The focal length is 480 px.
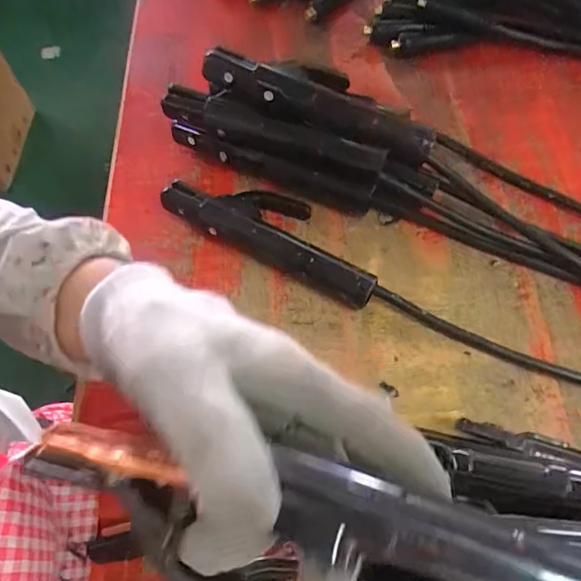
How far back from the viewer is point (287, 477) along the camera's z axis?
16.7 centimetres

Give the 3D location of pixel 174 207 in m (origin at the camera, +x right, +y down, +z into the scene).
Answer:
(-0.097, -0.070, 0.399)

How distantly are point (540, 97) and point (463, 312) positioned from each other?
0.781 feet

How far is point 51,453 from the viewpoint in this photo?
18.8cm

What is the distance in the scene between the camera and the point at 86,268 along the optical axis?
23.5 centimetres

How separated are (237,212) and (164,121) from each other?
0.14 m

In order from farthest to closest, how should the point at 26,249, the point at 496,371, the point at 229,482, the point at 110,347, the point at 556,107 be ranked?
the point at 556,107, the point at 496,371, the point at 26,249, the point at 110,347, the point at 229,482

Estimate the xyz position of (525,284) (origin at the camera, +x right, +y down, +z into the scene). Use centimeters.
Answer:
(19.0, -0.5, 38.4)

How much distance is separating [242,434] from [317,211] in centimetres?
29.0

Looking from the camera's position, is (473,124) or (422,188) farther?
(473,124)

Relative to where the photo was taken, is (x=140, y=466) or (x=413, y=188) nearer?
(x=140, y=466)

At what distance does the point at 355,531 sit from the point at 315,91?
1.034 feet

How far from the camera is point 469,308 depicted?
376mm

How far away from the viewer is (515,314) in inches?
14.71

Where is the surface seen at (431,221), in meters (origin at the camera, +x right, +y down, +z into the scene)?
(0.120, -0.059, 0.404)

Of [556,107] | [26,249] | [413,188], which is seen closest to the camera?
[26,249]

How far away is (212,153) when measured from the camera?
0.43 m

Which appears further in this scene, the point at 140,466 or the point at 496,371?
the point at 496,371

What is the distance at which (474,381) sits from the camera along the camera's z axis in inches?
13.87

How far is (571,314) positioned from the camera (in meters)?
0.38

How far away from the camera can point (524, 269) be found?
390mm

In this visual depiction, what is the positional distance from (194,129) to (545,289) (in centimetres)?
32.4

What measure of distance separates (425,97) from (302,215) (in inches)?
7.50
